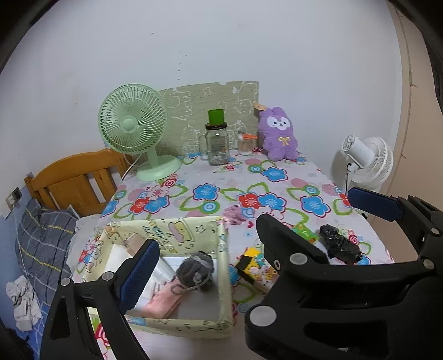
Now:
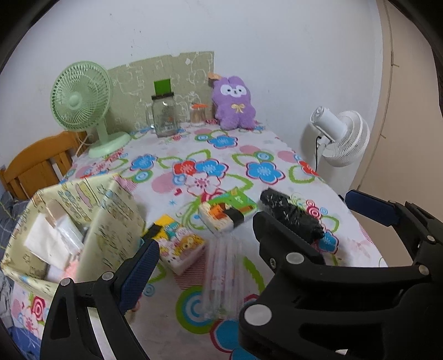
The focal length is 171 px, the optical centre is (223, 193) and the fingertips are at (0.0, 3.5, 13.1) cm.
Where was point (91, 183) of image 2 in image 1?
[190, 223]
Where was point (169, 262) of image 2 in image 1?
[265, 285]
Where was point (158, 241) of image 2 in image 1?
[250, 270]
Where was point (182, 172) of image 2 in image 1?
[249, 206]
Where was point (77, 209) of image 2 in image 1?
[163, 242]
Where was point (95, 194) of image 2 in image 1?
[192, 232]
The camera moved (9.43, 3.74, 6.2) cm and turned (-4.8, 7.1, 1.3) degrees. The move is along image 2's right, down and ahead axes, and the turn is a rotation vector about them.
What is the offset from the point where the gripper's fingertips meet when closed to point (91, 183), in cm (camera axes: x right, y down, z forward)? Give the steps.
Match in image 1: (190, 223)
Lens distortion: too large to triangulate
Depth: about 17.2 cm
Right of the camera: about -17.0 cm
Down from the camera: about -1.3 cm
Offset = (right, down, depth) - fingertips = (-17.0, -1.3, 17.2) - (0.0, 3.5, 13.1) = (-17.0, -4.8, 4.1) cm
Would closing now pinch that exact spot? no
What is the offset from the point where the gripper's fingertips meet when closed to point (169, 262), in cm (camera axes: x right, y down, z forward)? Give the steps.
Match in image 1: (265, 285)
Lens distortion: too large to triangulate
Depth: about 17.3 cm
Right of the camera: about -6.0 cm
Down from the camera: about 7.6 cm
Offset = (right, down, depth) - fingertips = (-6.0, 7.6, 17.3) - (0.0, 3.5, 13.1) = (-6.0, 4.1, 4.2) cm
Would closing now pinch that exact spot? no
